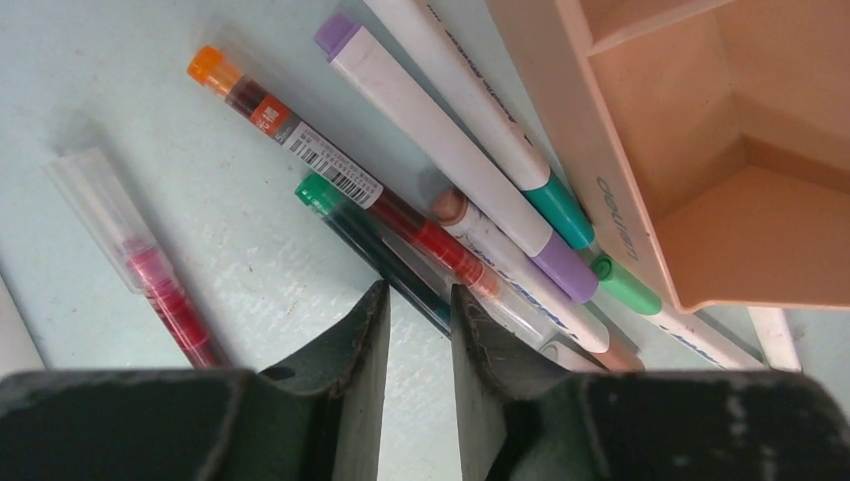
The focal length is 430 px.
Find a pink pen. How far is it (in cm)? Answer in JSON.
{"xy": [83, 177], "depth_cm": 11.4}
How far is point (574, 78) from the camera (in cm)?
9.7
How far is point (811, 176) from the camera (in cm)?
13.3
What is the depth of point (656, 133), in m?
0.143
